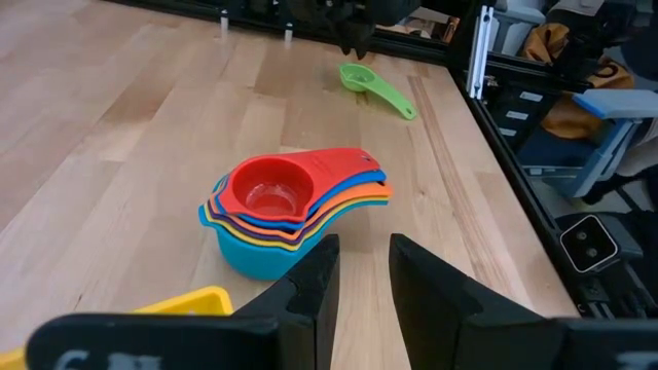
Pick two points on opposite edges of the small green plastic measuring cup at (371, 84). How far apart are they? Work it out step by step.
Actual size ≈ 11.9 cm
Edges: (340, 69), (412, 105)
Size in pixels = √((412 − 340)² + (105 − 69)²) = 80 px
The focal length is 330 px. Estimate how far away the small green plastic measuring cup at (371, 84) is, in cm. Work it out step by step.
Depth = focal length × actual size / size in pixels = 330 × 11.9 / 80 = 49.1 cm
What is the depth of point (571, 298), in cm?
30.2
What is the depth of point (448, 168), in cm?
40.3
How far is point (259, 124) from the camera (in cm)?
39.0
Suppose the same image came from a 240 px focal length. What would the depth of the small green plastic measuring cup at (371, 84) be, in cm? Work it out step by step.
Depth = focal length × actual size / size in pixels = 240 × 11.9 / 80 = 35.7 cm
